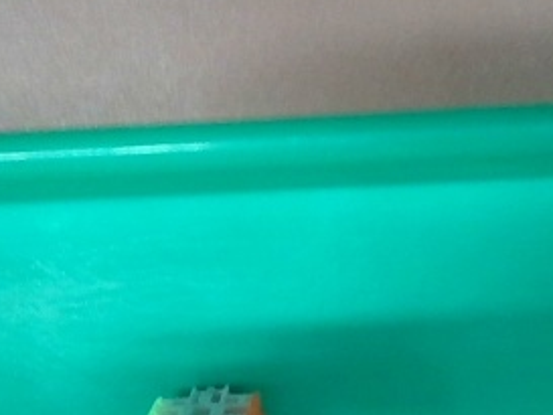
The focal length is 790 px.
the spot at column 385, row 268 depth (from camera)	22.1 cm
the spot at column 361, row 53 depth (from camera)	21.3 cm
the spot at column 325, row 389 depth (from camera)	22.8 cm
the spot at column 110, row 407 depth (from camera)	23.4 cm
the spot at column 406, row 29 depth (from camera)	21.1 cm
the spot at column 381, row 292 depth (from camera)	22.3 cm
